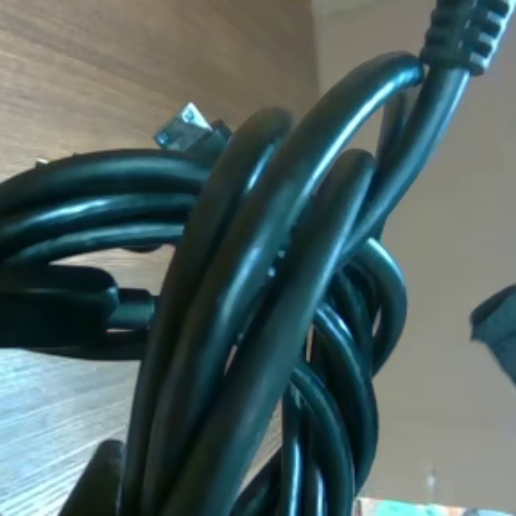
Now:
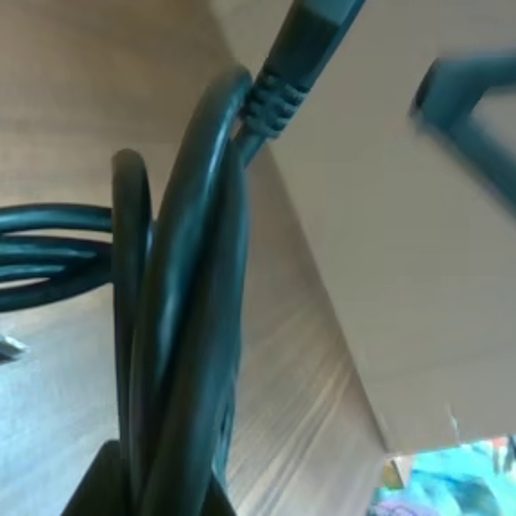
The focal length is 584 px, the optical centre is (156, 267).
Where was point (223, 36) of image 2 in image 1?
[315, 38]
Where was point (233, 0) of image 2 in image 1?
[336, 4]
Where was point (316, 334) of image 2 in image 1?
hidden
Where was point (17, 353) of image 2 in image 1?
hidden
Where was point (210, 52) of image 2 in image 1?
[299, 50]
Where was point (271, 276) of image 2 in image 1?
hidden
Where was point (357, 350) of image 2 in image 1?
hidden
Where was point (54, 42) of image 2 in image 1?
out of view
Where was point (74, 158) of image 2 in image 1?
[149, 113]
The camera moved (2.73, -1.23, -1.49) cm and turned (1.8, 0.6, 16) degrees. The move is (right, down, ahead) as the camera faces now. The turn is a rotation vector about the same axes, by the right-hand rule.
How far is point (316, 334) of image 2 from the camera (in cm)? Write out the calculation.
Same point in image 1: hidden, so can't triangulate
Depth by eye ~ 83.5 cm
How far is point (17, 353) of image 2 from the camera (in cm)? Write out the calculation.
Same point in image 1: hidden, so can't triangulate
Depth by eye ~ 38.8 cm
